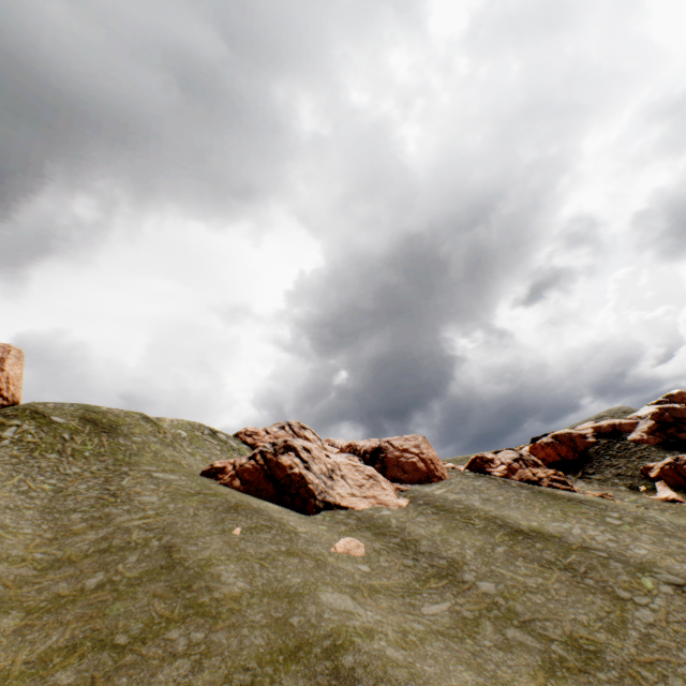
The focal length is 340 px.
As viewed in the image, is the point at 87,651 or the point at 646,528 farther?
the point at 646,528

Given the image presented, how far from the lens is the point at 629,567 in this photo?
19.3 m

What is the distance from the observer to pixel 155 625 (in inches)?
504

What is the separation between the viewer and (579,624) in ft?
51.1

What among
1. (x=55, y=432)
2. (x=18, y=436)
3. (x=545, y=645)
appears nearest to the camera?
(x=545, y=645)

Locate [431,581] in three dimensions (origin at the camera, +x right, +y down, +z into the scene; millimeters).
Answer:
(4818, 12994, 18688)

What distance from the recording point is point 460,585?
18266 mm

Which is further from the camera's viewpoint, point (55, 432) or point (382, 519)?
point (55, 432)

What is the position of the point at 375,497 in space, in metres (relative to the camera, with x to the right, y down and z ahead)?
(2.91, 13.77, 30.50)

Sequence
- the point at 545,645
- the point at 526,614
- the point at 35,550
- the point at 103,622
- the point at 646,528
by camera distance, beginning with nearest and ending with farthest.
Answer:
the point at 103,622
the point at 545,645
the point at 526,614
the point at 35,550
the point at 646,528

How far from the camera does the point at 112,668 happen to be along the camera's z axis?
1102 centimetres

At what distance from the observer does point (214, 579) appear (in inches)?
611

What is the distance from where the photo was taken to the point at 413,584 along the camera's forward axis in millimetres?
18469

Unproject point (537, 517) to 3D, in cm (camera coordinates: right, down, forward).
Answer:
(1491, 1335, 2628)

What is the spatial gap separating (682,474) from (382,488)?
34232 mm

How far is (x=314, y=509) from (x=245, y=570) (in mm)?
11560

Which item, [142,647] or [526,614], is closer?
[142,647]

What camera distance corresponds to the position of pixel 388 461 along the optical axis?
3809cm

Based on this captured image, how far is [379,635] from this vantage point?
13570 mm

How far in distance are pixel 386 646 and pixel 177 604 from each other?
27.6 ft

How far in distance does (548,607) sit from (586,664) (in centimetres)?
311

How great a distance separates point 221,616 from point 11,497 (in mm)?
18698

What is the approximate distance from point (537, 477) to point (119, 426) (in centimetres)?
4599
